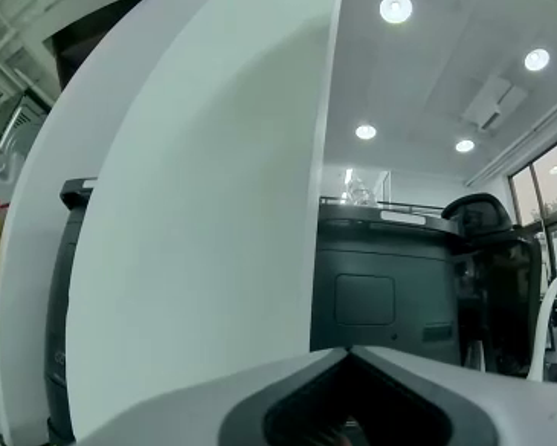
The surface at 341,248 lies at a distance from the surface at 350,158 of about 6.94m.
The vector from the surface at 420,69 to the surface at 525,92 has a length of 2.54m.
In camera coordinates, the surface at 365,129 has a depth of 5.57m.
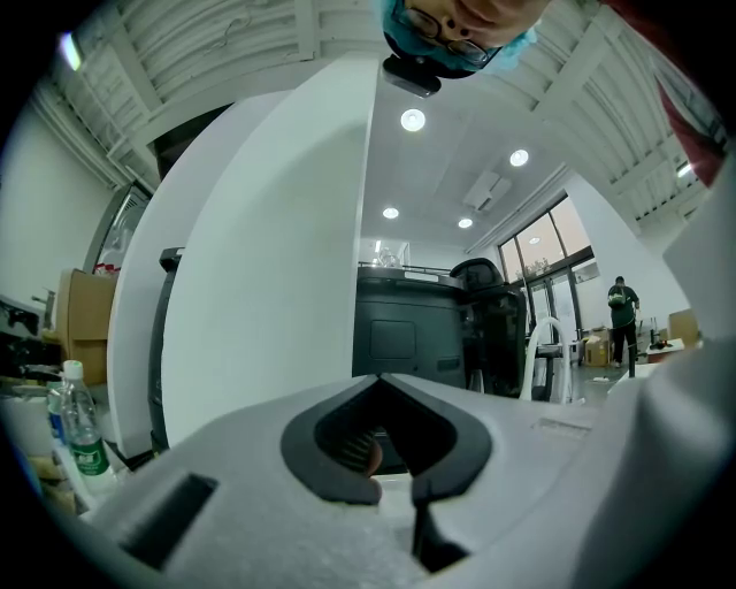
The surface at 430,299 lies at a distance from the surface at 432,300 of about 0.01m.
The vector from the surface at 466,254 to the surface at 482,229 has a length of 1.36m.
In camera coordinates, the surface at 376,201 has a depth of 5.63m.
